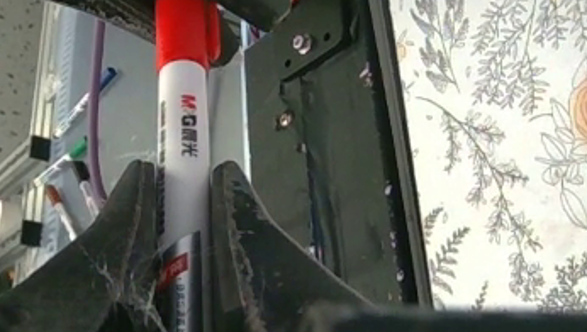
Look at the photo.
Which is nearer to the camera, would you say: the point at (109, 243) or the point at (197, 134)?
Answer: the point at (109, 243)
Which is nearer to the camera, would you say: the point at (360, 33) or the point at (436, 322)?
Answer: the point at (436, 322)
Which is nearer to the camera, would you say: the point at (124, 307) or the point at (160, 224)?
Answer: the point at (124, 307)
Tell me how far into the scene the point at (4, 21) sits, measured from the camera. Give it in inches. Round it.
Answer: 90in
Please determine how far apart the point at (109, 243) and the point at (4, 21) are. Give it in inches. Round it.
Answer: 95in
